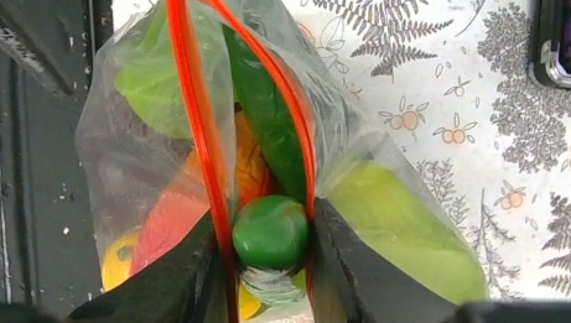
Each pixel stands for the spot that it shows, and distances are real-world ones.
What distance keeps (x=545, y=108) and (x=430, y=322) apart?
35.9 cm

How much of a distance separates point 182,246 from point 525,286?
1.120 ft

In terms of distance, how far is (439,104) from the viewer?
0.373 m

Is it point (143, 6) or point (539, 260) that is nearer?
point (143, 6)

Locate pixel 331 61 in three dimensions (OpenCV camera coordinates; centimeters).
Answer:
(3.1, -6.8, 36.2)

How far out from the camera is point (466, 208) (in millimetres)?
375

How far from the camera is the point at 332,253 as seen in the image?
101 millimetres

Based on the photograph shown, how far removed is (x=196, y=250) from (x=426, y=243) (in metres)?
0.109

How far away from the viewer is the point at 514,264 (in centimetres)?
37.9

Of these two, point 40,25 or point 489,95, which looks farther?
point 489,95

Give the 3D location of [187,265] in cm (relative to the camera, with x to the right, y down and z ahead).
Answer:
(-1.7, 1.8, 9.4)

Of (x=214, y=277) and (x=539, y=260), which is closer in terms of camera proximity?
(x=214, y=277)

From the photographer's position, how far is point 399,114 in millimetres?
370

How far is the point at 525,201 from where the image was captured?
380 mm

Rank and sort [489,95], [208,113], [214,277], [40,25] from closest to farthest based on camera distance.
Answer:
1. [214,277]
2. [208,113]
3. [40,25]
4. [489,95]

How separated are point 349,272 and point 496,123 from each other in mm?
322

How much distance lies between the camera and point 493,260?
14.86 inches

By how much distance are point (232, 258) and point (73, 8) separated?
287 millimetres

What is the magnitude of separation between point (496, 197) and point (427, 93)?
87 mm

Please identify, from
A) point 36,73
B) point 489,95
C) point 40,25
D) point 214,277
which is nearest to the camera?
point 214,277

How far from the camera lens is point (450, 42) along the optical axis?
1.227ft

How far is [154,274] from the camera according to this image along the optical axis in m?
0.090

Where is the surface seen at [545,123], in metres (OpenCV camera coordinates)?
(0.185, -0.028, 0.382)
